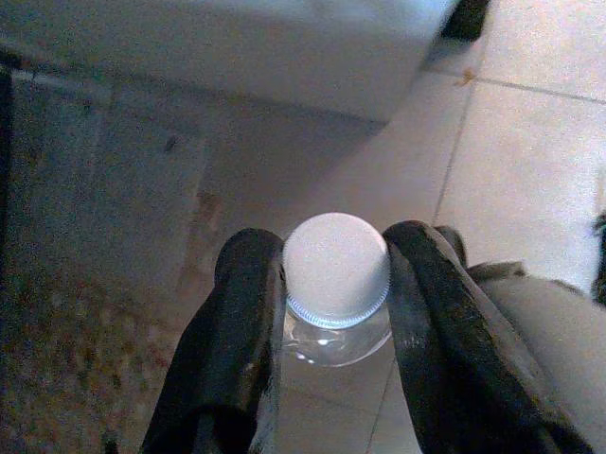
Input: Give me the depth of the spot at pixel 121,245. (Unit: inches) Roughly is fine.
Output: 28 in.
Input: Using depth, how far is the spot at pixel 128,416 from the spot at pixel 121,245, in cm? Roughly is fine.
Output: 35 cm.
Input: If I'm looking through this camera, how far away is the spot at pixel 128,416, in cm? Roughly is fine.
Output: 77 cm.
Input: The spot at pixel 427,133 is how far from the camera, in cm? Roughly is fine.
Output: 62 cm.
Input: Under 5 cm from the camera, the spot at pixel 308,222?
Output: No.
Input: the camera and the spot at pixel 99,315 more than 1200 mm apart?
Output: No.
